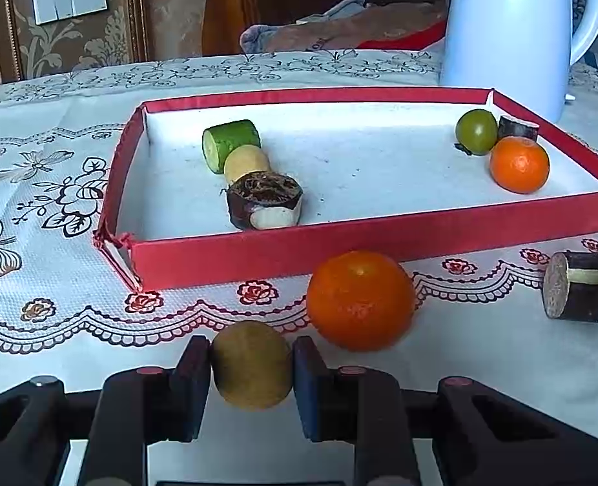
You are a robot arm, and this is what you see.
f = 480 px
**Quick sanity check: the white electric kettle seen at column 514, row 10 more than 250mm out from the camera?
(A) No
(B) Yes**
(B)

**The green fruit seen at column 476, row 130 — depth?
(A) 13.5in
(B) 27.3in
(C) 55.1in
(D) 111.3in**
(A)

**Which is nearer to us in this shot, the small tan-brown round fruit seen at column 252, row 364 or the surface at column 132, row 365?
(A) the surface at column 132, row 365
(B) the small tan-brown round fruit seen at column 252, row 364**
(B)

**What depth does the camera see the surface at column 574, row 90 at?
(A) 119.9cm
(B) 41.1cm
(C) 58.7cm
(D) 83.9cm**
(C)

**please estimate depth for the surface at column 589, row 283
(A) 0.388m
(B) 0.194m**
(B)

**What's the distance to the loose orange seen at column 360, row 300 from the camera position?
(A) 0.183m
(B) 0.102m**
(A)

